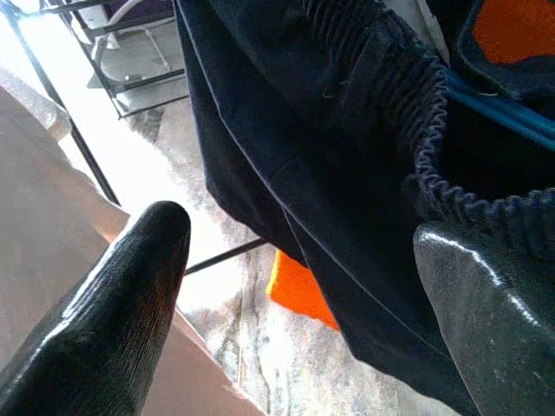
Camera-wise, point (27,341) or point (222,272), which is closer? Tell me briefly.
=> I'd say point (27,341).
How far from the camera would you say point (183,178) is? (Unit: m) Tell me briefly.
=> 0.955 m from the camera.
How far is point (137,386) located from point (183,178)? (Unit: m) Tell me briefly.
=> I get 0.922 m.
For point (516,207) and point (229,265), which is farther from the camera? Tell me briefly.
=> The more distant is point (229,265).
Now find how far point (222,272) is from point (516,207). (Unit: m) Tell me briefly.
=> About 0.773 m apart.
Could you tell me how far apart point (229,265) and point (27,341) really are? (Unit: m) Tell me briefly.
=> Close to 0.783 m.
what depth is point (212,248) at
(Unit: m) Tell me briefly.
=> That's 0.846 m.
